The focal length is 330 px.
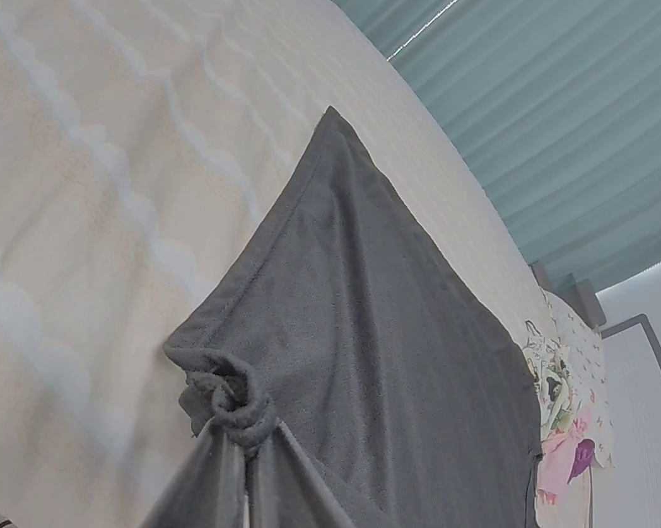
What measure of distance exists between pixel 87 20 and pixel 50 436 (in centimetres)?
26.9

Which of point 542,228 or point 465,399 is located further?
point 542,228

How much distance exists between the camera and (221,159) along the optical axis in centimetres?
20.3

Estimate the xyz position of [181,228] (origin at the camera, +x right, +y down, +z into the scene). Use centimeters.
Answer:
(-7.6, -1.9, 15.8)

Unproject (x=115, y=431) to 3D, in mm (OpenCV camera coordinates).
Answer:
(-77, 65, 97)

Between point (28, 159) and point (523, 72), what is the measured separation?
1764 mm

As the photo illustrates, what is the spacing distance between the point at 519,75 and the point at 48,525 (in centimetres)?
182.8

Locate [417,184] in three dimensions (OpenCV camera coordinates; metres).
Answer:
(0.146, -0.127, 0.538)

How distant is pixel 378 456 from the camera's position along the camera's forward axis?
0.617 ft

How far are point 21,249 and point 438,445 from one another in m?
0.311

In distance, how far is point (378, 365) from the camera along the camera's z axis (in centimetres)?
21.7

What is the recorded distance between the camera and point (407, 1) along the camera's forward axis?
125.5 centimetres

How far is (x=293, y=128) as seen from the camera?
0.979 ft

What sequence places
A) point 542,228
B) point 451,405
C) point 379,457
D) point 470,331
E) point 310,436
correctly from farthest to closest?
point 542,228, point 470,331, point 451,405, point 379,457, point 310,436

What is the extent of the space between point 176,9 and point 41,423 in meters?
0.366

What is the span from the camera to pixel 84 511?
0.267 ft

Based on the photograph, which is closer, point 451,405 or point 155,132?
point 155,132

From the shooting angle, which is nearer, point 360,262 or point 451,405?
point 360,262

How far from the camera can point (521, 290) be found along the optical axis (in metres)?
0.985

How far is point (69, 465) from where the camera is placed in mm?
82

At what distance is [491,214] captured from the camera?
1.148 m

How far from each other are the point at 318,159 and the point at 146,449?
0.254m

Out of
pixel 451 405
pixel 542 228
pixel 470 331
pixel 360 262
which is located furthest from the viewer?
pixel 542 228
